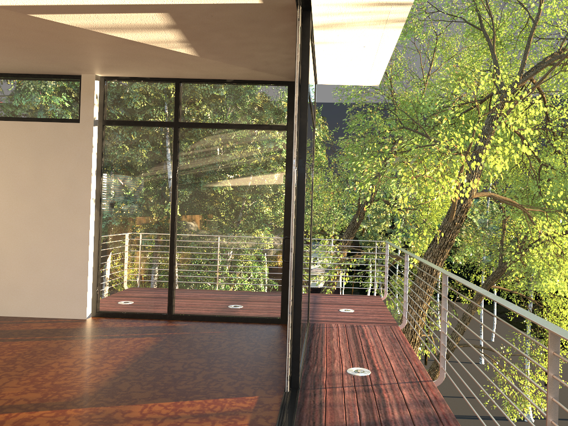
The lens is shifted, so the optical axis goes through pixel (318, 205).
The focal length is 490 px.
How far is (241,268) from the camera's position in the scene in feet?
16.5

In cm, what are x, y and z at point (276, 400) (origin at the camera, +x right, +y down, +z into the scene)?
(-26, 119, 300)

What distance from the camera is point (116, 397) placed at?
297cm

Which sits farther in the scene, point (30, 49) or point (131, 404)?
point (30, 49)

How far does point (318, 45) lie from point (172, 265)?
2654 mm

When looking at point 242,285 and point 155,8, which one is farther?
point 242,285

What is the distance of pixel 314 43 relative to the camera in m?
3.83

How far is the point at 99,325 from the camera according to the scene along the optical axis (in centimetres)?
469

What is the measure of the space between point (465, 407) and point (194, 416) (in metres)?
30.0

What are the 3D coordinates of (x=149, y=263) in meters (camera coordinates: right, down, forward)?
(-1.74, 0.60, 5.04)

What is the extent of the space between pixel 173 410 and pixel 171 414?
5 centimetres

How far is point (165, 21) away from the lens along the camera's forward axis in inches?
125

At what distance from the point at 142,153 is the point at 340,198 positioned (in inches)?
330

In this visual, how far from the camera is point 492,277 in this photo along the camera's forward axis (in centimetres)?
1381

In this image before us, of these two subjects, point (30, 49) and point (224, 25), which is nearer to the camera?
point (224, 25)

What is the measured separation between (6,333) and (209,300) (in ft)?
5.86

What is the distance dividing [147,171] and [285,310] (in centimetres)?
202

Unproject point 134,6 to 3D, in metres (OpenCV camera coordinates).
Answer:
(-1.09, -1.18, 2.90)

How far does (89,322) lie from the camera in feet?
15.8

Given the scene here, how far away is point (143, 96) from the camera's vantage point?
16.6 ft

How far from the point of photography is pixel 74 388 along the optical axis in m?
3.10

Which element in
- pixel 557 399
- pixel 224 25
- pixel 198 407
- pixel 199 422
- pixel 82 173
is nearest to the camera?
pixel 557 399

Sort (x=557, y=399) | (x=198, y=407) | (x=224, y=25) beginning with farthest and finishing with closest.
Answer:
(x=224, y=25) → (x=198, y=407) → (x=557, y=399)
